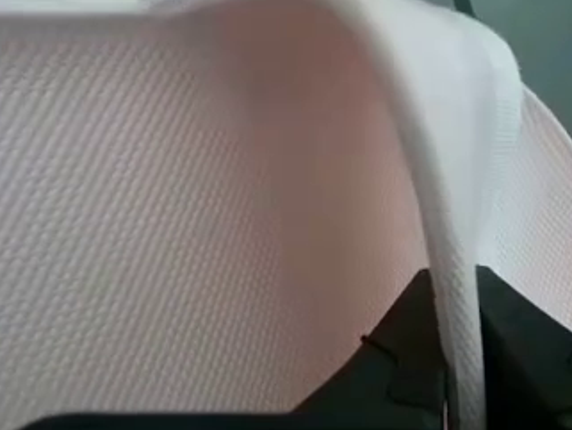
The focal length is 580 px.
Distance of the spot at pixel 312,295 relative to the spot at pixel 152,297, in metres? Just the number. 0.033
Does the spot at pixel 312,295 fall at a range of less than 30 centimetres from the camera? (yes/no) Yes
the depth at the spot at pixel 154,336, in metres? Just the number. 0.129
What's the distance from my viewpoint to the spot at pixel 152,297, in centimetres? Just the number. 12.8
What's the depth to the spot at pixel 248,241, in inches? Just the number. 5.1
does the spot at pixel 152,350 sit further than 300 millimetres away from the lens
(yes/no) No
